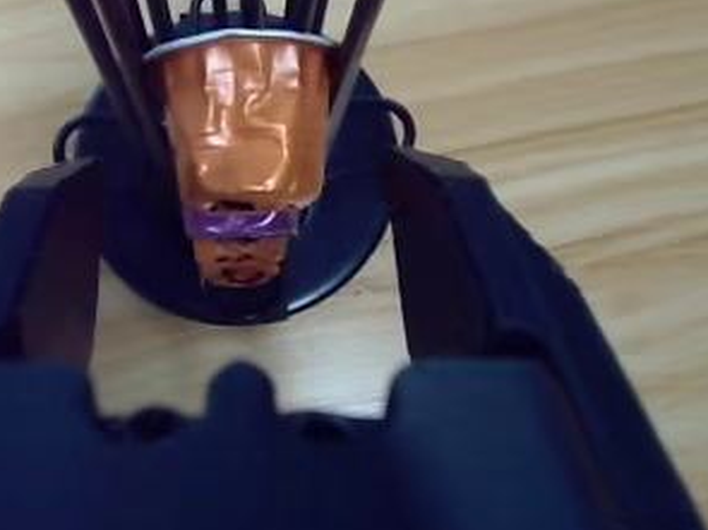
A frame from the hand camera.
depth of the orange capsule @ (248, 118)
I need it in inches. roughly 4.1 inches
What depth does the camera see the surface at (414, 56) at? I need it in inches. roughly 10.1 inches
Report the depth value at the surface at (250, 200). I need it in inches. roughly 4.2 inches
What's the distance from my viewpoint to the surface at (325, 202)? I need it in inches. roughly 9.3 inches
